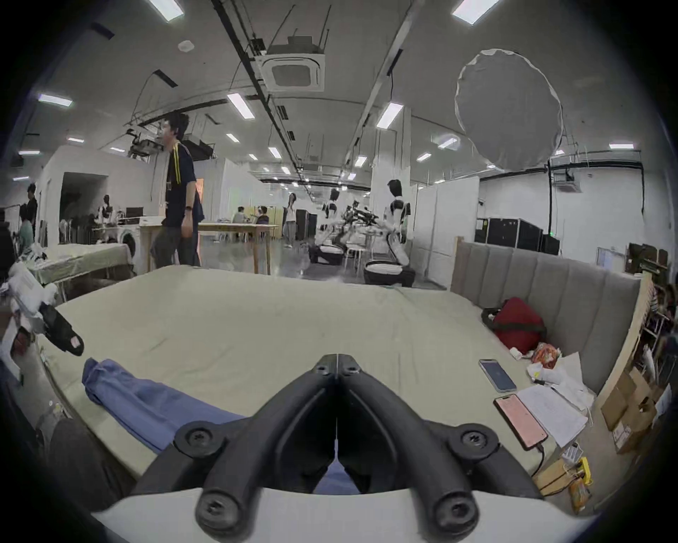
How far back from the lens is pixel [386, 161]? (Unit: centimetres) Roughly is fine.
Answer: Maybe 559 centimetres.
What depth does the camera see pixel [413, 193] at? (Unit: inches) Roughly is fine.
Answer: It's roughly 163 inches from the lens.
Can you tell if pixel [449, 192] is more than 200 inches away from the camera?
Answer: no
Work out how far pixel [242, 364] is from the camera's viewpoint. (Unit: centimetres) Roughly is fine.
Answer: Somewhere near 40 centimetres.
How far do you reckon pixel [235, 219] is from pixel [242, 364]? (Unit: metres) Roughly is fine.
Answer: 6.91 metres or so.
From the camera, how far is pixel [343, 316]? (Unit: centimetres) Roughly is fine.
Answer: I'd say 74 centimetres.
